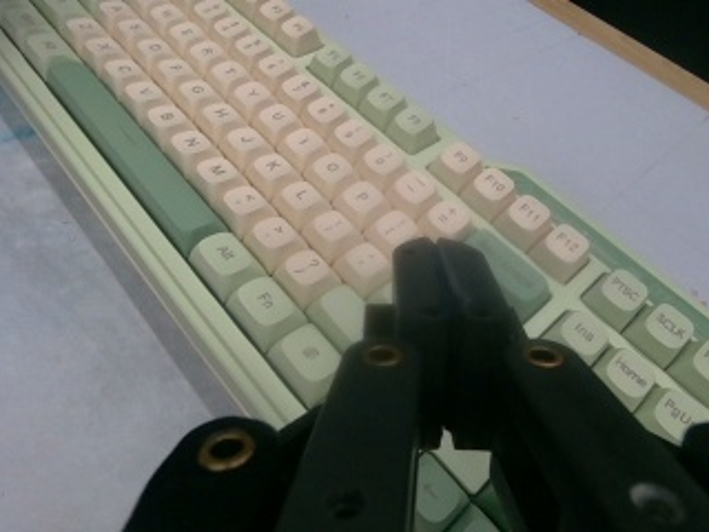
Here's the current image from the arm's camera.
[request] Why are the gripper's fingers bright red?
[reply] The gripper's fingers are not red; they are black.
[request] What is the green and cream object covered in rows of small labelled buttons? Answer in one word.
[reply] Keyboard
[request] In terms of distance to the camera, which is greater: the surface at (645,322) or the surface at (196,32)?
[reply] The surface at (196,32)
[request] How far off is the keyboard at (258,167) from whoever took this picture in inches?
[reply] 7.6 inches
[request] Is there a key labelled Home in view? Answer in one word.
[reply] Yes
